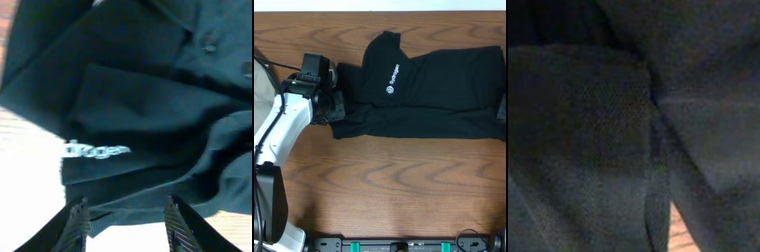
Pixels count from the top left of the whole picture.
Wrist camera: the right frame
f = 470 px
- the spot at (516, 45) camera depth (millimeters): 133
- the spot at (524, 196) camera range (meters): 0.12
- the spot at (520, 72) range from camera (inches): 5
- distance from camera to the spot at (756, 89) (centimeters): 13
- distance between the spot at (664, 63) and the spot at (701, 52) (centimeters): 1
